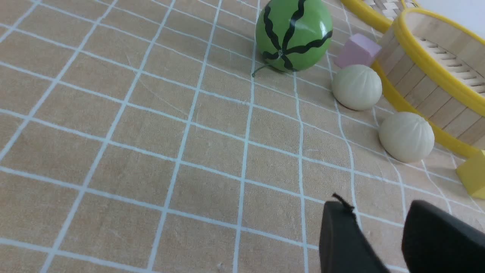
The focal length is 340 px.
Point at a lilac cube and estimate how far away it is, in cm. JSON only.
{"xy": [358, 49], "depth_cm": 38.3}
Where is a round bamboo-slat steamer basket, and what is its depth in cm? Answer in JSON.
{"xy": [413, 87], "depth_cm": 37.7}
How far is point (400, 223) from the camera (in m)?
0.268
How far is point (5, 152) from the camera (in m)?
0.178
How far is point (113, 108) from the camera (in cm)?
22.7
